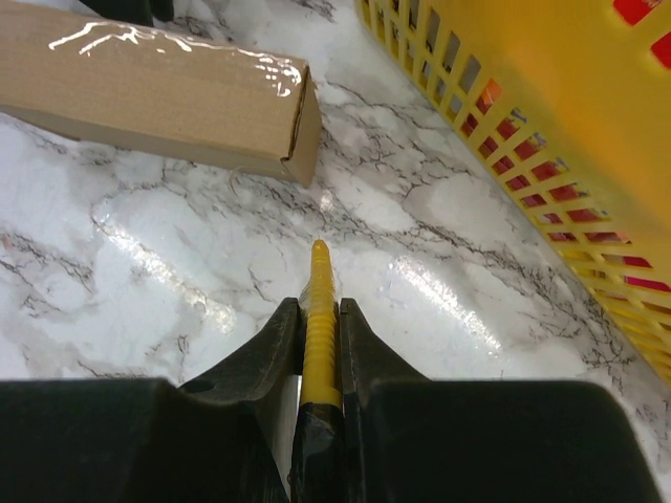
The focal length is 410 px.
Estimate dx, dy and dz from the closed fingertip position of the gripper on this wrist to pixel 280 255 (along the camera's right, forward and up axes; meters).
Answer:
(-0.036, 0.152, 0.019)

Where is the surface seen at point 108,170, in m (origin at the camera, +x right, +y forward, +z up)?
(-0.172, 0.306, 0.063)

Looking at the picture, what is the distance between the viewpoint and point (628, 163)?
0.485 ft

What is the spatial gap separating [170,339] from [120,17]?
0.215 metres

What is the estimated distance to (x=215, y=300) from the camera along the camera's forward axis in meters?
0.302

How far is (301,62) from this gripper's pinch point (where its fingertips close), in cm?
12.9

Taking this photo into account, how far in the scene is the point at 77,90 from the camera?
0.689 feet

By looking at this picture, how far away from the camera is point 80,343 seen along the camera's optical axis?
0.304m

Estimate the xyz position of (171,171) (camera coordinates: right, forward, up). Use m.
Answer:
(-0.124, 0.305, 0.061)

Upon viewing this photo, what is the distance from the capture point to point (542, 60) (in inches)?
5.83

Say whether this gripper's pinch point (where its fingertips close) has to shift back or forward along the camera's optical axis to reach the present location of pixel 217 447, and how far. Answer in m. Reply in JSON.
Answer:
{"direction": "back", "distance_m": 0.097}

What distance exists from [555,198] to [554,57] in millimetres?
102

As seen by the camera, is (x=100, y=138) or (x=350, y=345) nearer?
(x=350, y=345)

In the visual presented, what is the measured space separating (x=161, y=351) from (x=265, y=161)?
0.568 ft

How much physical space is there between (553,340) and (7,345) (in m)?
0.403

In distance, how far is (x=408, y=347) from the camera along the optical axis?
297 mm

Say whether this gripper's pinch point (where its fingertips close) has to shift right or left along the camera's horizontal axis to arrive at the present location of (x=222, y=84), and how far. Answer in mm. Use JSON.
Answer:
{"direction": "left", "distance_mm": 52}

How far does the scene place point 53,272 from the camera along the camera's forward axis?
30.6 cm

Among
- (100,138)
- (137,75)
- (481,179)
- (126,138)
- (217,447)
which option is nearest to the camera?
(217,447)

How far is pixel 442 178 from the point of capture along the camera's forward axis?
29.8cm

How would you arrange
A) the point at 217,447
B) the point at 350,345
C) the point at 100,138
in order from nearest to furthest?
1. the point at 217,447
2. the point at 350,345
3. the point at 100,138

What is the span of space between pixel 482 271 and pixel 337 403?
0.762 ft

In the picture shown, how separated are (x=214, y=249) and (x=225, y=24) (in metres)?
0.169

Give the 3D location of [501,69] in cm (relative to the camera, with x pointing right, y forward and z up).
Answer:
(7.1, 17.7, 8.0)

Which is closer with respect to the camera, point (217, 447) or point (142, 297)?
point (217, 447)

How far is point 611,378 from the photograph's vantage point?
0.291 metres

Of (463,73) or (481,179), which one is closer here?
(463,73)
